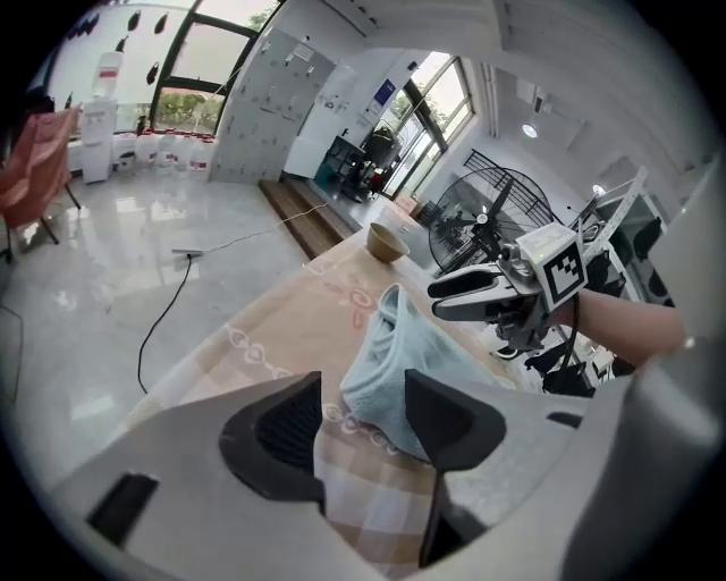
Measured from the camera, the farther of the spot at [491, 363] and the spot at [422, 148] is the spot at [422, 148].
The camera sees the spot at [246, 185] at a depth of 1.8 m.
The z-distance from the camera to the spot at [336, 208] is 2.1 m.
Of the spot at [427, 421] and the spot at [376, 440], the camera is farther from the spot at [376, 440].
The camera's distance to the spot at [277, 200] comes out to 1.8 m.
